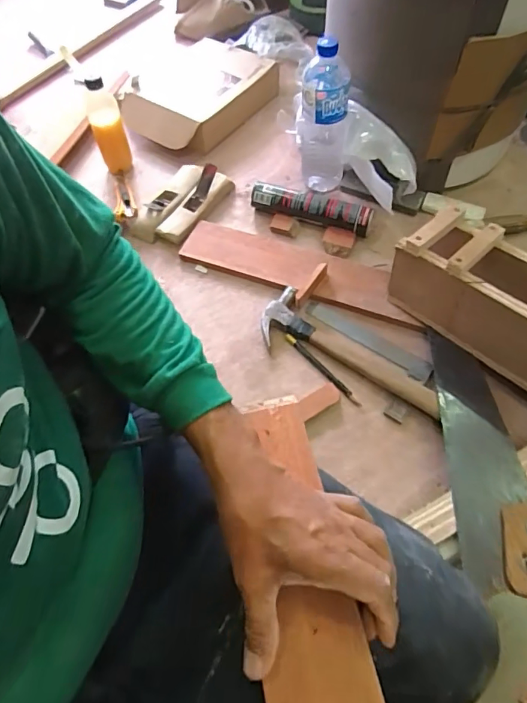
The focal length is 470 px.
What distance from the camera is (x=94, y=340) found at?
0.399 m

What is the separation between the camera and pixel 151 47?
1063mm

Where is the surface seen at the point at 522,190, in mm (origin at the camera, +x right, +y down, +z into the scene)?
(468, -296, 800)

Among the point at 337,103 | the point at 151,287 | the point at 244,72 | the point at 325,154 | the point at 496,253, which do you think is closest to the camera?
the point at 151,287

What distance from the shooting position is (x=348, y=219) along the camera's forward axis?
747mm

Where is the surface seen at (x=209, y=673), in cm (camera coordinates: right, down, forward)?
(-4.1, 24.0, 40.4)

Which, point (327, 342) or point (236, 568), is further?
point (327, 342)

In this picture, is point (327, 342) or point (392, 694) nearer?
point (392, 694)

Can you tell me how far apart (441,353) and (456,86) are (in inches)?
14.77

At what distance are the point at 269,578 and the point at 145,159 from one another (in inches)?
31.47

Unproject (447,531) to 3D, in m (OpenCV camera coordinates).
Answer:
(0.199, 0.185, 0.536)

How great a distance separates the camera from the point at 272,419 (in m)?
0.487

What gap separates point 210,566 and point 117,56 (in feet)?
3.742

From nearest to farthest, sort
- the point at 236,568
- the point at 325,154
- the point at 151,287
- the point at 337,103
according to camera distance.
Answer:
the point at 236,568
the point at 151,287
the point at 337,103
the point at 325,154

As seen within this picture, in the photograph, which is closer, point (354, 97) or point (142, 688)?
point (142, 688)

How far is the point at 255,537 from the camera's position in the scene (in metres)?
0.370

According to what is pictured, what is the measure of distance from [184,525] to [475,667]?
0.266 m

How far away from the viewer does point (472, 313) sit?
1.909ft

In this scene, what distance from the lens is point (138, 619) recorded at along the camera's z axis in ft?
1.400

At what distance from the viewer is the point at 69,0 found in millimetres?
1227

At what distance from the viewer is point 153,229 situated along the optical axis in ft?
2.573

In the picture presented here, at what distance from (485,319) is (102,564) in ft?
1.585

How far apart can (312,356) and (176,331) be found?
0.299 meters
